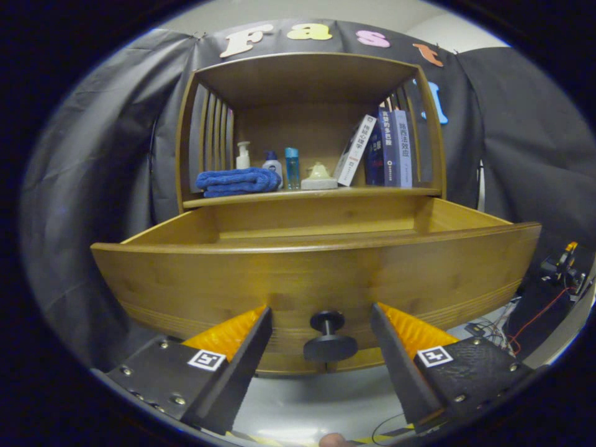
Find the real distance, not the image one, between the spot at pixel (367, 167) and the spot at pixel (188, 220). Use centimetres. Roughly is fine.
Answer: 55 centimeters.
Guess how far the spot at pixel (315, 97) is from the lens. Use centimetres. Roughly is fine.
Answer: 58 centimeters.
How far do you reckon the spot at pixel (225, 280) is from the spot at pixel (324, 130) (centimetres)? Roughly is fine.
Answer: 69 centimeters.
